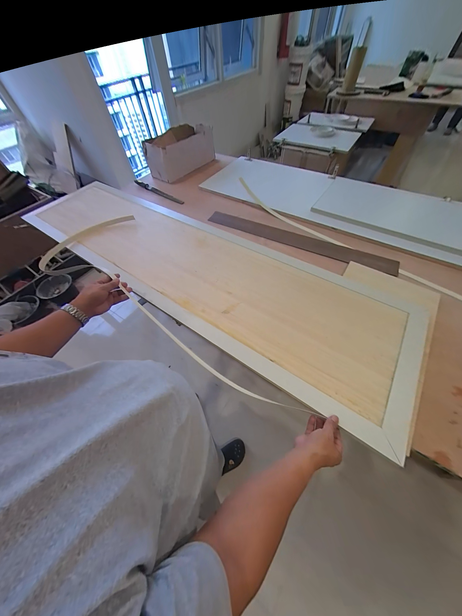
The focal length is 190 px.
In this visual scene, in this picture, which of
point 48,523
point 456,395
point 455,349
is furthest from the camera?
point 455,349

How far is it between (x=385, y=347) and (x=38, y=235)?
2.313 meters

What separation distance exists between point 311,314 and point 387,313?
0.764ft

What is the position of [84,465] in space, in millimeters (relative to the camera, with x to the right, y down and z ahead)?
(-129, 139, 172)

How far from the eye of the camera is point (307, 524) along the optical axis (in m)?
1.072

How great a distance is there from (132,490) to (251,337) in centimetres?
43.8

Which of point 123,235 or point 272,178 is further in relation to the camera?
point 272,178

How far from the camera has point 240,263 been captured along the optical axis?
767 millimetres

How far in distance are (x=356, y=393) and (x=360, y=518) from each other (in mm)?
1096

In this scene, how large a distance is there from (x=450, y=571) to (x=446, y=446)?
989 millimetres

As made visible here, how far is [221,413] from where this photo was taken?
3.881ft

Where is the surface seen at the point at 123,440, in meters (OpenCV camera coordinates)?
(-0.123, 0.151, 0.222)

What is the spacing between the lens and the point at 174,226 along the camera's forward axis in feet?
3.224

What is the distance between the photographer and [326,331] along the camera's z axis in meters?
0.587

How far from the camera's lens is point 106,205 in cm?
115.0

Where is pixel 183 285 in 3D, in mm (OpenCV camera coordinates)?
(-178, -85, 732)

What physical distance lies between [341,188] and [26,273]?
8.073ft

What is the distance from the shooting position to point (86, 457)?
0.176 meters

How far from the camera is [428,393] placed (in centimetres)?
51.7

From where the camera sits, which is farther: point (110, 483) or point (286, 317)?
point (286, 317)

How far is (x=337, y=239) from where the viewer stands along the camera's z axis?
0.859 m

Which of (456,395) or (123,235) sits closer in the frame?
(456,395)

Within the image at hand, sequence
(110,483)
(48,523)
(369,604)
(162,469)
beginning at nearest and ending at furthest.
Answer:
1. (48,523)
2. (110,483)
3. (162,469)
4. (369,604)
